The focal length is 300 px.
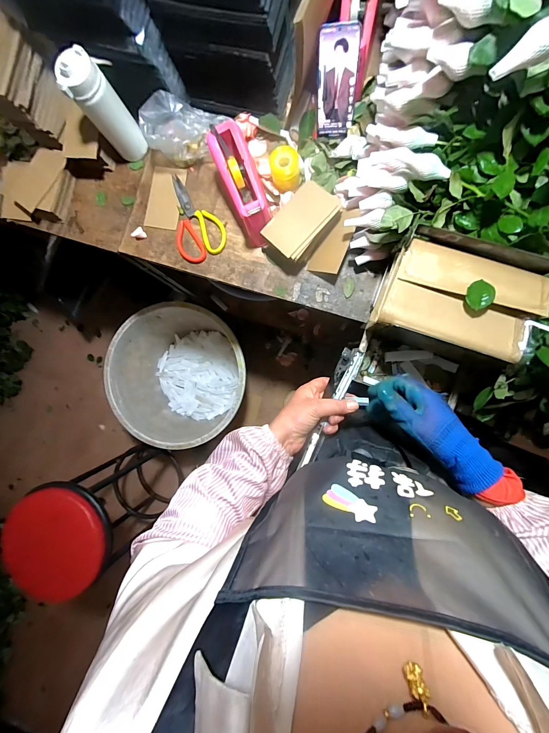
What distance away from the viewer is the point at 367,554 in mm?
235

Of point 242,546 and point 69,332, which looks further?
point 69,332

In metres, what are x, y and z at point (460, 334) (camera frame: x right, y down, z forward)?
(0.286, -0.049, 0.459)

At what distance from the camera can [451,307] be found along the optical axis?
1.498 feet

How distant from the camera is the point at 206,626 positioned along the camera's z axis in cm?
21.5

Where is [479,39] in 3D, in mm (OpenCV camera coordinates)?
(258, -412, 376)

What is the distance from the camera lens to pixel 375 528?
256mm

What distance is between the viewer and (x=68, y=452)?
5.398ft

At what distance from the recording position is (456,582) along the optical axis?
0.215m

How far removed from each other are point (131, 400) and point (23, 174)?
2.741ft

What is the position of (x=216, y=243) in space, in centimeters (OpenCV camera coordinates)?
(-12.8, -27.3, 66.0)

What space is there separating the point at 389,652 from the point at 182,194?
0.790 metres

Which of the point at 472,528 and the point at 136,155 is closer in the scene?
the point at 472,528

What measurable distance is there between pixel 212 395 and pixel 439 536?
47.13 inches

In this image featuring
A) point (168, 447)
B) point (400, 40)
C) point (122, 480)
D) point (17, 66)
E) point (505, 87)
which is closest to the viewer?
point (505, 87)

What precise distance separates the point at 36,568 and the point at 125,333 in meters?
0.793

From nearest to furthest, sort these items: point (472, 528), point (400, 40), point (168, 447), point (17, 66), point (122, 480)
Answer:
point (472, 528)
point (400, 40)
point (17, 66)
point (168, 447)
point (122, 480)

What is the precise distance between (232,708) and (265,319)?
108.9 cm

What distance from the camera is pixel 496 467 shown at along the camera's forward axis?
1.210 ft

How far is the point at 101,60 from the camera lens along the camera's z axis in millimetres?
551

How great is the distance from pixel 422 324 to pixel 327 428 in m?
0.223

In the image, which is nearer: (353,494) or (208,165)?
(353,494)

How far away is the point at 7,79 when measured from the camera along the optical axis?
55.3 centimetres
